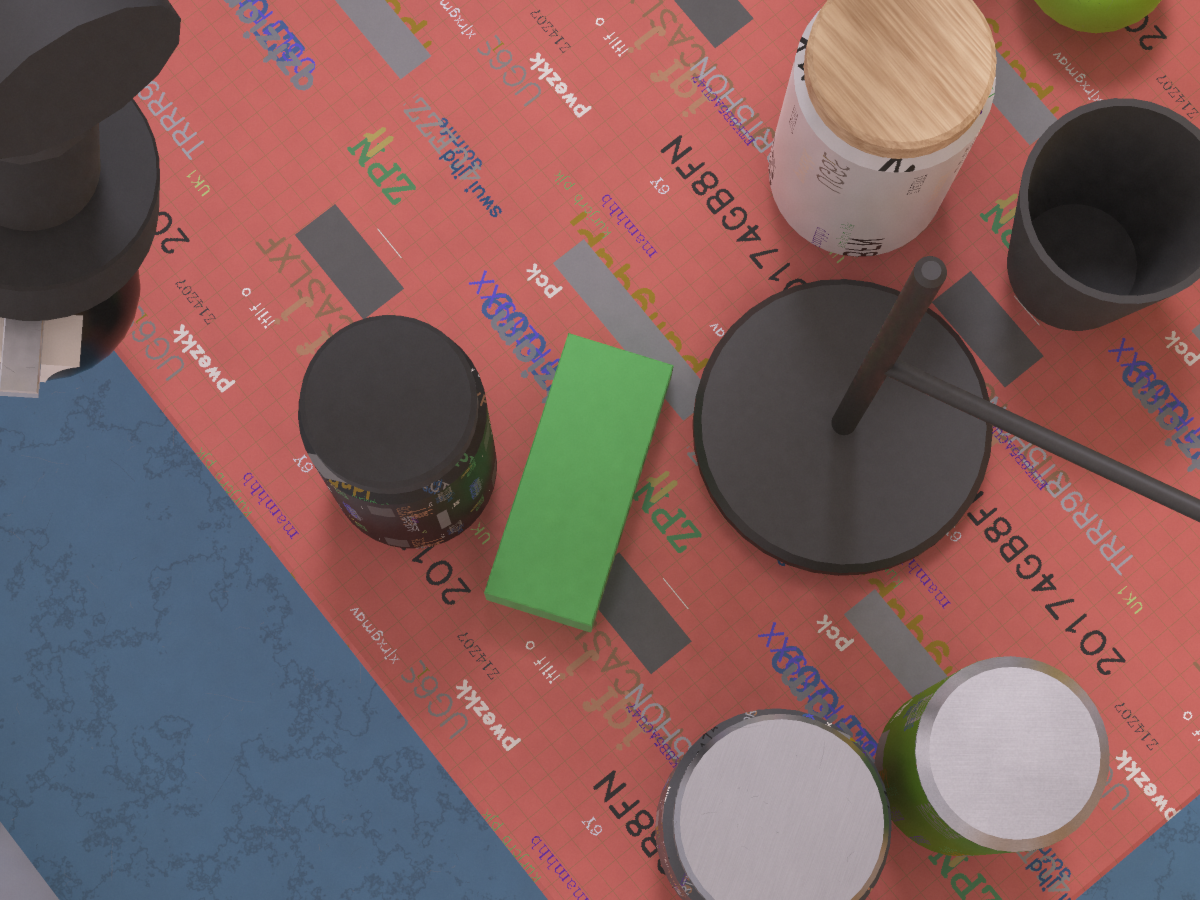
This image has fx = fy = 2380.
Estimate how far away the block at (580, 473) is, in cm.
93.0
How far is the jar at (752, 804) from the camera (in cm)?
83.5
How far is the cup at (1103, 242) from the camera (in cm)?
94.1
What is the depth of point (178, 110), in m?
0.969
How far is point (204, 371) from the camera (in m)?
0.949
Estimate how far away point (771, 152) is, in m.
0.949
